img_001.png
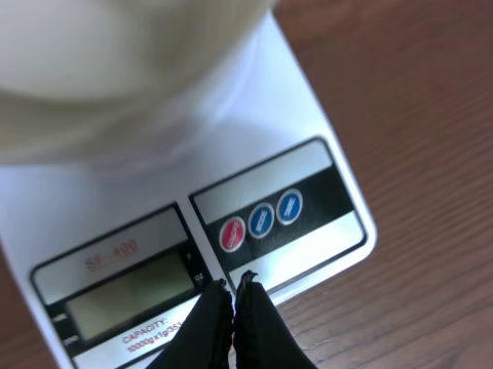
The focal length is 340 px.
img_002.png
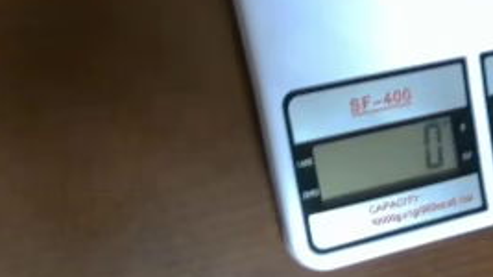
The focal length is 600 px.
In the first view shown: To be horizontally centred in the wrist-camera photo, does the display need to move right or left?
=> right
